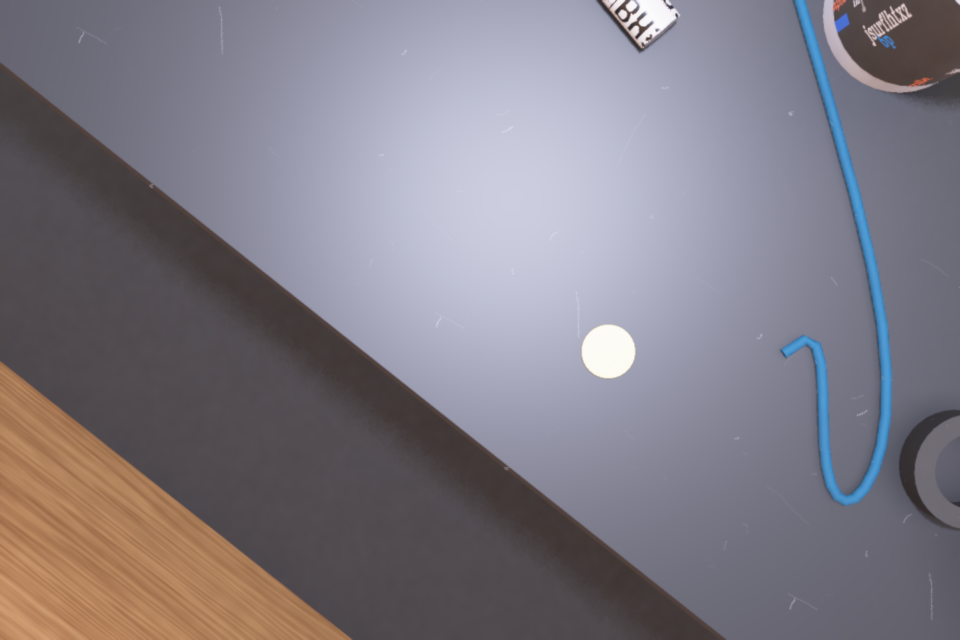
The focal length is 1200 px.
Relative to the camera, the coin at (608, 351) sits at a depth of 52.4 centimeters.
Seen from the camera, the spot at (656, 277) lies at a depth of 52.5 centimeters.
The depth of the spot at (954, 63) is 45.9 centimeters.
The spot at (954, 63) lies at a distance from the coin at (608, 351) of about 18.0 centimeters.
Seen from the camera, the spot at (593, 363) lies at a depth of 52.4 centimeters.
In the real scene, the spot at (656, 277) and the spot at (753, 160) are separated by 6.6 centimeters, point to point.
